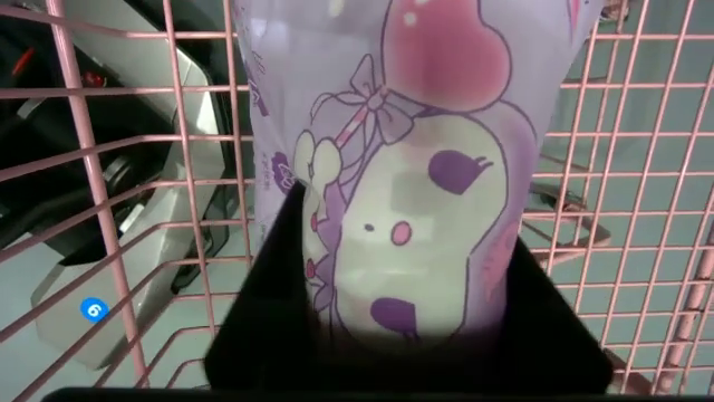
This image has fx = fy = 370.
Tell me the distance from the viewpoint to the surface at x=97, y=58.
about 54.8 cm
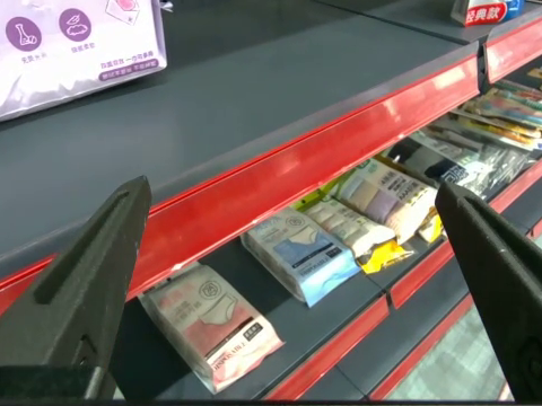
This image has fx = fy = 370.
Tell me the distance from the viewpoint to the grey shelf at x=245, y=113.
about 26.6 cm
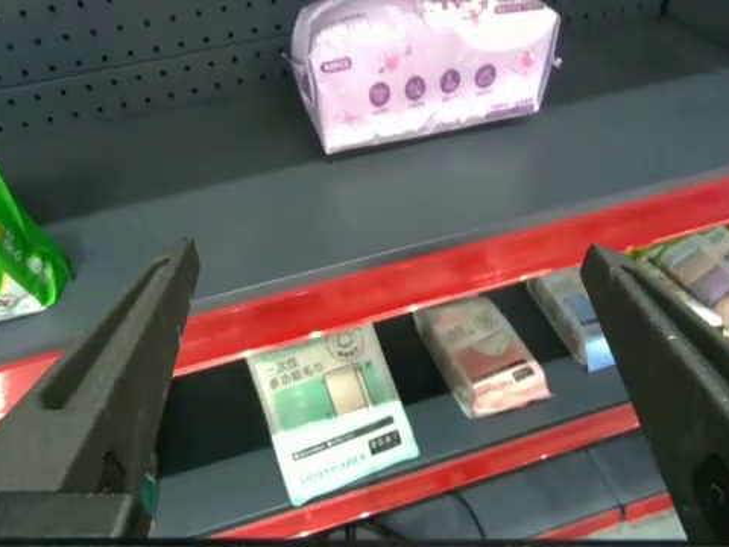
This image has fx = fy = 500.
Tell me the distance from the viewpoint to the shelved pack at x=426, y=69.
about 41.3 cm
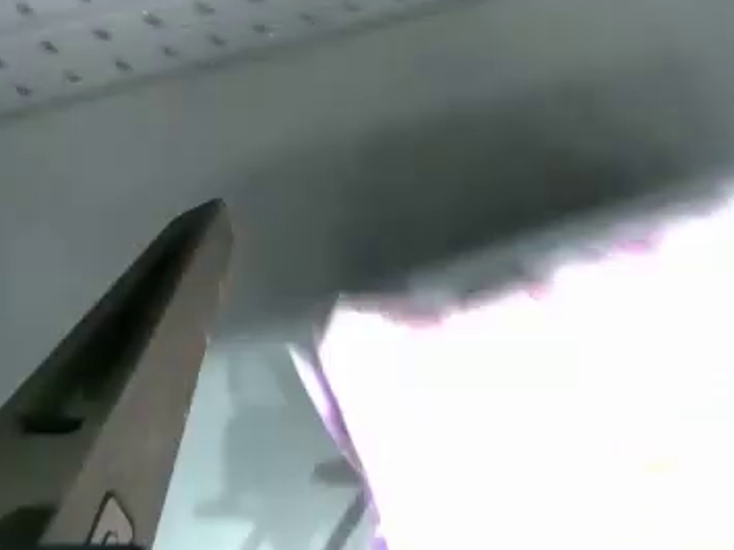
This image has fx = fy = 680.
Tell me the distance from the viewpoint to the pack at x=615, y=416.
about 20.1 cm
